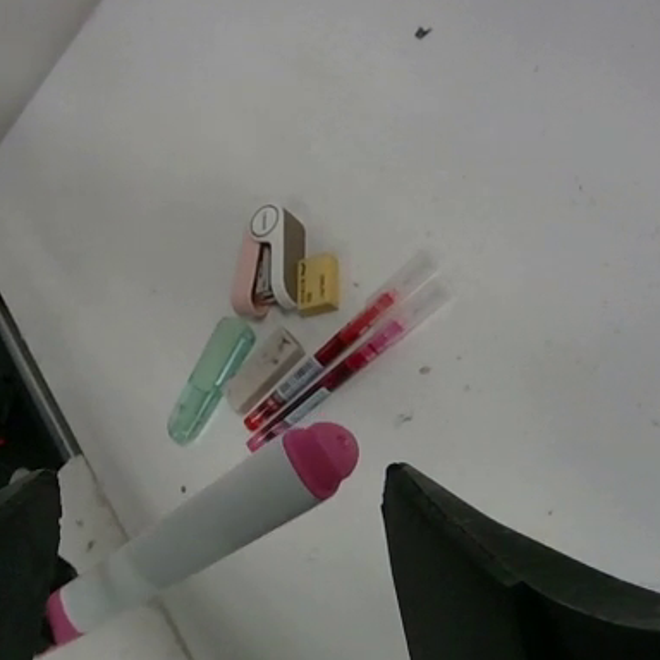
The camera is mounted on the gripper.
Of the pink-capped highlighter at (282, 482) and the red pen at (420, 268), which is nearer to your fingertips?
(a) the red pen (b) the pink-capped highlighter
b
